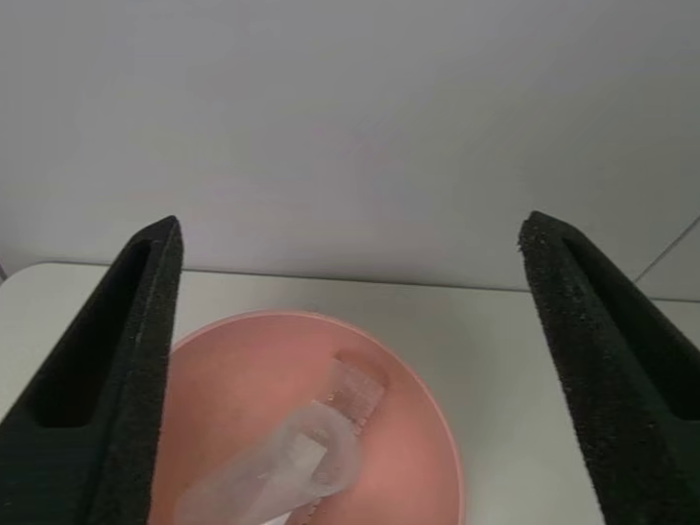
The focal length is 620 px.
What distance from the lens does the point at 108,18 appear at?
0.752 feet

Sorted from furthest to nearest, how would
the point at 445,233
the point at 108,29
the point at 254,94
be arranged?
the point at 445,233 > the point at 254,94 > the point at 108,29

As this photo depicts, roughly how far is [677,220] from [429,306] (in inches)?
5.73

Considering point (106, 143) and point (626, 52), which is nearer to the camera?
point (626, 52)

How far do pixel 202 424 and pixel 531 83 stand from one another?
22.0 centimetres

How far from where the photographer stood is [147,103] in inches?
10.46

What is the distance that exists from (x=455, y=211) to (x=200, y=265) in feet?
0.516

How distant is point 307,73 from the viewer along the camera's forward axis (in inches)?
10.09

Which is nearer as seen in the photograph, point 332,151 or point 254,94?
point 254,94

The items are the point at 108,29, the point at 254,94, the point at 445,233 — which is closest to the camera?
the point at 108,29

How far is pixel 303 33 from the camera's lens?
0.786 feet

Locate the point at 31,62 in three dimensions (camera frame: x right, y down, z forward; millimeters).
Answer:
(-132, -83, 245)

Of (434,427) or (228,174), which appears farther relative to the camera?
(228,174)

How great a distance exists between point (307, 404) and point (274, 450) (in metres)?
0.029

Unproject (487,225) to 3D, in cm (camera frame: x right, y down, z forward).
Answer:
(7.6, -2.1, 35.1)

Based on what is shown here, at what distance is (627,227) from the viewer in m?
0.357

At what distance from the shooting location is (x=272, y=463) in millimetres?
301

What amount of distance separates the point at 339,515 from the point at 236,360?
93 millimetres

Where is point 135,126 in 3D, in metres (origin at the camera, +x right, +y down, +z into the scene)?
(-0.099, -0.063, 0.278)

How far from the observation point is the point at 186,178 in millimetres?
309

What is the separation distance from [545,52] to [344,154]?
3.88 inches

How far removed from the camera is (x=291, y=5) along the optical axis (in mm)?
229

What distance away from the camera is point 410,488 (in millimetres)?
289
